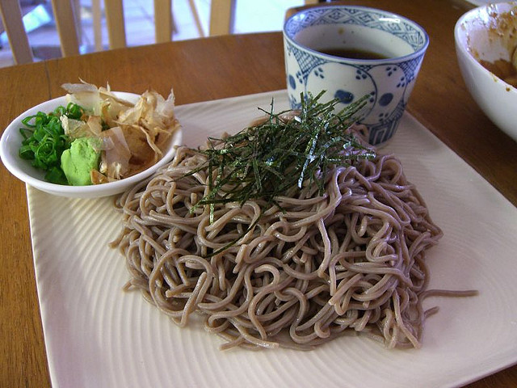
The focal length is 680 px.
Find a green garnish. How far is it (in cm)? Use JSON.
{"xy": [283, 153], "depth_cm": 34.3}
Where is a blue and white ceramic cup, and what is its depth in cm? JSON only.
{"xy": [359, 73], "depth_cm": 38.5}
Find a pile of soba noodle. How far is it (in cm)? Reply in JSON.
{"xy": [284, 256], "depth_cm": 33.9}
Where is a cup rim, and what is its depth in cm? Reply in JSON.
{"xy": [355, 60], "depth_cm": 38.3}
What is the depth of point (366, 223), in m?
0.341
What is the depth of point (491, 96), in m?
0.393
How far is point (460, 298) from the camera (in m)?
0.337
